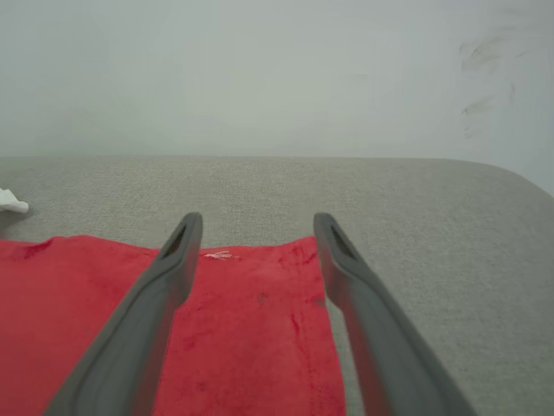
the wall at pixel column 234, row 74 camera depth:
18.5 in
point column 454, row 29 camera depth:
17.1 in
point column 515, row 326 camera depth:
7.6 in
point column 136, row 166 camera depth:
14.3 in
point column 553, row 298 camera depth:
8.4 in
